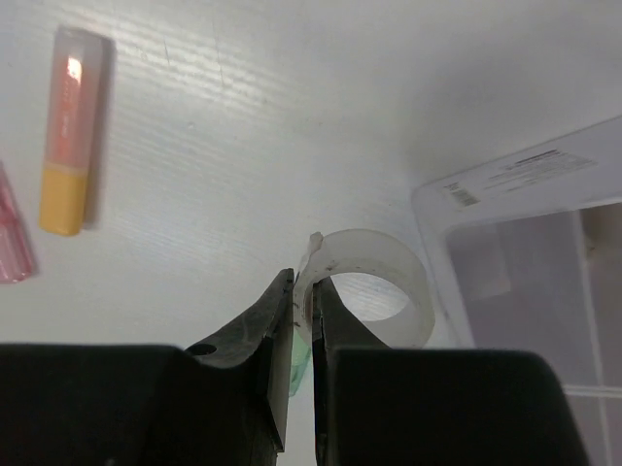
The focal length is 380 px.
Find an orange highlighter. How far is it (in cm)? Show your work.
Position in the image: (79, 49)
Edge pixels: (59, 234), (81, 30)
Apparent span = sqrt((81 - 59)**2 + (234 - 30)**2) = 205 px
Physical span ~ 11.5 cm
Distance = focal length * physical span / apparent span = 380 * 11.5 / 205 = 21.3 cm
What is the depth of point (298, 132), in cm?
22.1
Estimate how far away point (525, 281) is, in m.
0.251
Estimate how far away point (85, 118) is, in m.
0.206
